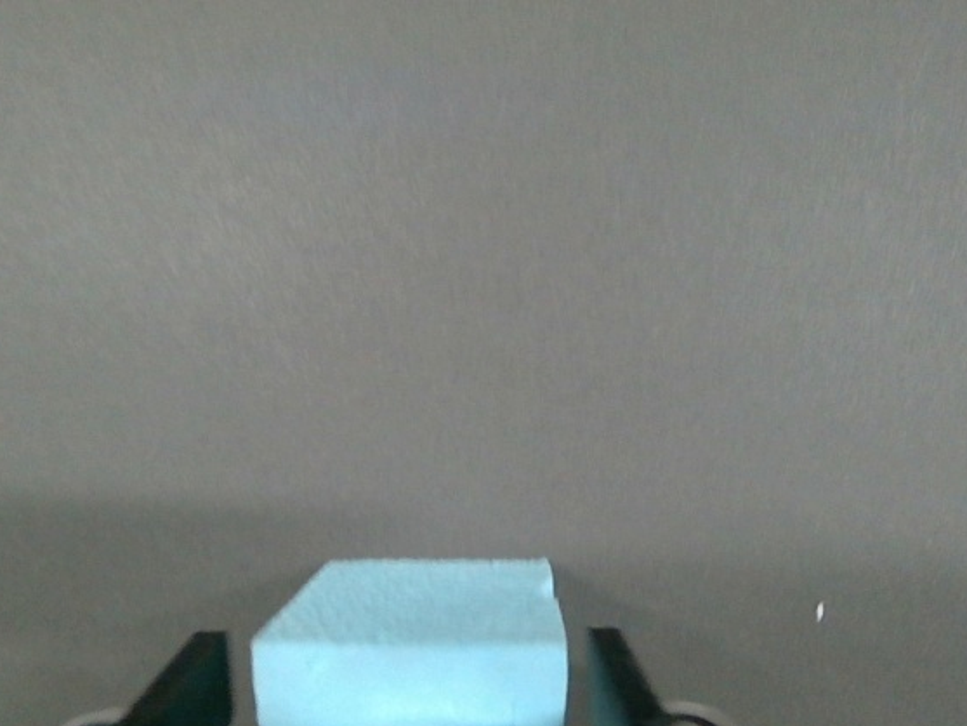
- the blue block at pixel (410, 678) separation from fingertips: 0.038 metres.
